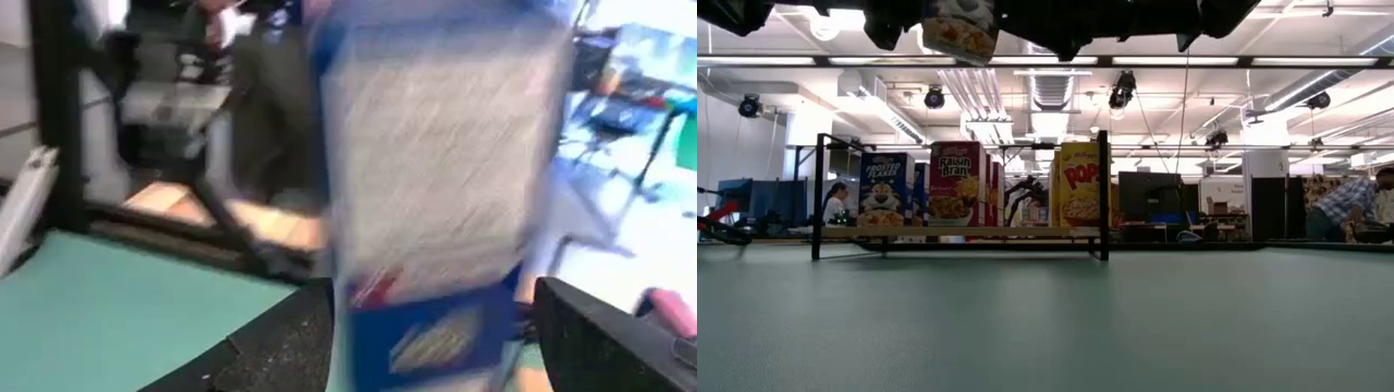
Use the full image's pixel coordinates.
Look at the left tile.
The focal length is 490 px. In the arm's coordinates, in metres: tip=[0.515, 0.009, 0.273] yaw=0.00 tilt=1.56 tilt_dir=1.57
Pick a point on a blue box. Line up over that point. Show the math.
Blue box: pixel (434, 207)
Where the gripper would land: (449, 302)
Offset right in the image ≈ -0.009 m
Offset up in the image ≈ -0.007 m (as if seen from straight overhead; perspective puts the point's pixel above the landing spot)
Image right, in the arm's axes = (cos(yaw), sin(yaw)) = (cos(0.00), sin(0.00)) = (1.000, 0.000)
Image up, in the arm's axes = (-sin(yaw), cos(yaw)) = (0.000, 1.000)
Move = offset right × image right + offset up × image up = -0.009 × (1.000, 0.000) + (-0.007) × (0.000, 1.000) = (-0.009, -0.007) m
Target = tip + move = (0.515, 0.009) + (-0.009, -0.007) = (0.506, 0.002) m
Length of the move = √((-0.009)² + (-0.007)²) = 0.011 m
Already lined up (within 0.02 m)? 0.011 < 0.02, so yes
